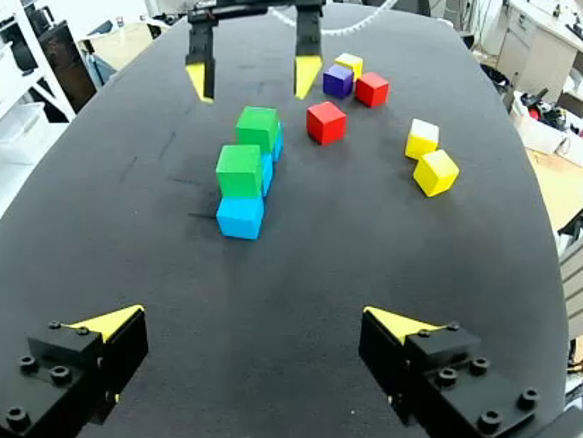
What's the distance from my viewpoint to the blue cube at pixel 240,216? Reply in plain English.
The blue cube at pixel 240,216 sits 228 mm from the camera.
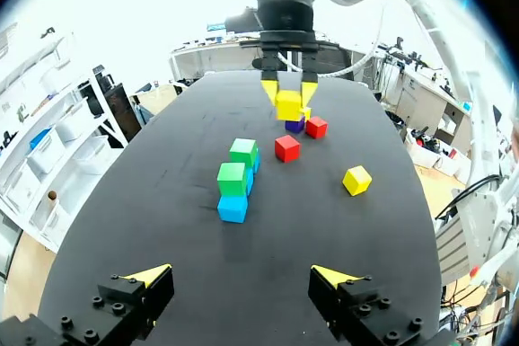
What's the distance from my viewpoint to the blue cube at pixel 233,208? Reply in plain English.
The blue cube at pixel 233,208 sits 228 mm from the camera.
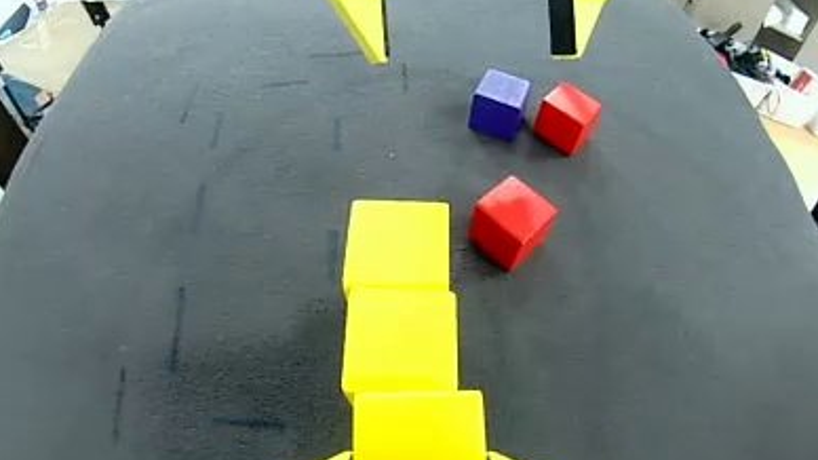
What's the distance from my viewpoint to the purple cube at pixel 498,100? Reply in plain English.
The purple cube at pixel 498,100 sits 245 mm from the camera.
